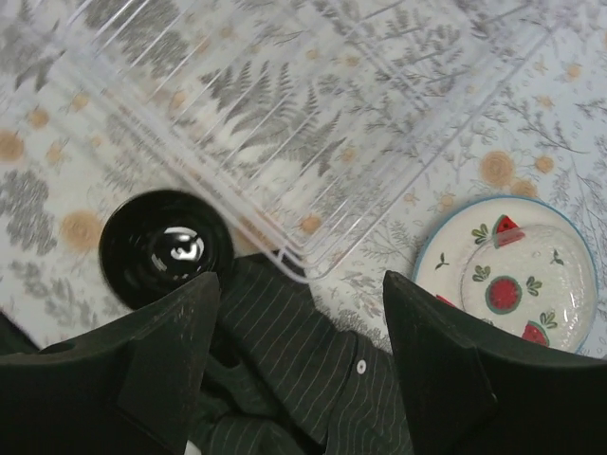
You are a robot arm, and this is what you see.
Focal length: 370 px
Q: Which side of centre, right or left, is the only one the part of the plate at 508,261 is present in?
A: right
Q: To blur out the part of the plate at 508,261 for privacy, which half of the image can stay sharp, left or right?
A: left
